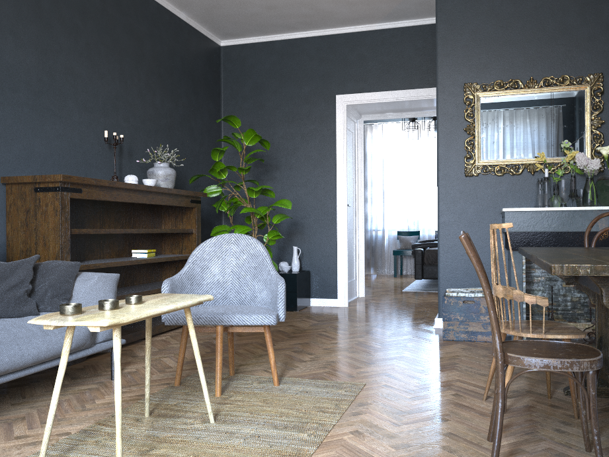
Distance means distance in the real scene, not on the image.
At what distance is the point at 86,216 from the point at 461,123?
307 cm

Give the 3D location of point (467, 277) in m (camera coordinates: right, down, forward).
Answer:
(1.35, 0.40, 4.85)

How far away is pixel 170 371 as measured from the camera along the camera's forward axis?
11.3ft

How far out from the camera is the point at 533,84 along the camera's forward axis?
15.3 feet

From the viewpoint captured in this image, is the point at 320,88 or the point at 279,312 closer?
the point at 279,312

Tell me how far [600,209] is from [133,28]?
398cm

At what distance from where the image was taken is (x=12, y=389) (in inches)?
121

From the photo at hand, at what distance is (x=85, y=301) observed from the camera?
3146 mm

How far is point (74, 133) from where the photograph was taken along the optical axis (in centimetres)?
431

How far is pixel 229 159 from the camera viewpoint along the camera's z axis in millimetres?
6711

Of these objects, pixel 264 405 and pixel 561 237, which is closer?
pixel 264 405

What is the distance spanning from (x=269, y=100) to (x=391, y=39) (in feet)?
4.84

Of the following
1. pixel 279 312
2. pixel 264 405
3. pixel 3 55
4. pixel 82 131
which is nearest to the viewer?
pixel 264 405

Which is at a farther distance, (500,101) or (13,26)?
(500,101)

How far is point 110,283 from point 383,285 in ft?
19.3

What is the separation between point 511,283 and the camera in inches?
166

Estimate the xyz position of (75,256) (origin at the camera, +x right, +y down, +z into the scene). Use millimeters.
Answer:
(-1656, 200, 4243)

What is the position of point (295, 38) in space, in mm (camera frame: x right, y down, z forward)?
(-102, -2103, 6475)

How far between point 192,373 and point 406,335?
1.86 meters

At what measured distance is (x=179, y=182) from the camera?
5794 mm

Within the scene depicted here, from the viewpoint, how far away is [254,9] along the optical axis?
18.9ft

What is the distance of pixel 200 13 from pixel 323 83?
147 cm

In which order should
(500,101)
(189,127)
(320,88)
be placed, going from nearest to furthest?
(500,101), (189,127), (320,88)
